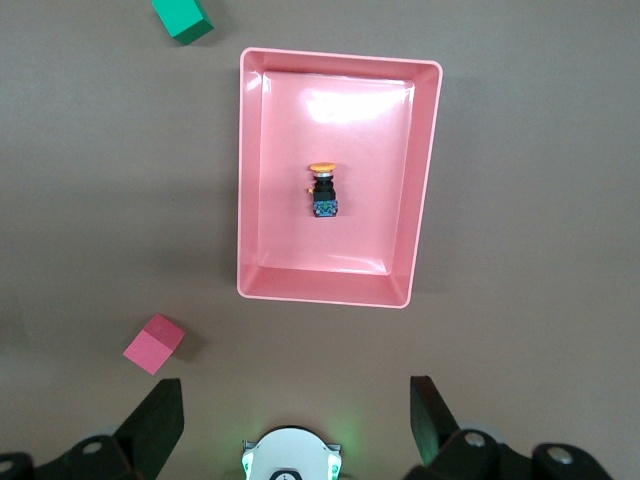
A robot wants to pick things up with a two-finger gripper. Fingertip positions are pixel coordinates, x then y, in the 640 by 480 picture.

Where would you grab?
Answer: [[303, 191], [341, 187]]

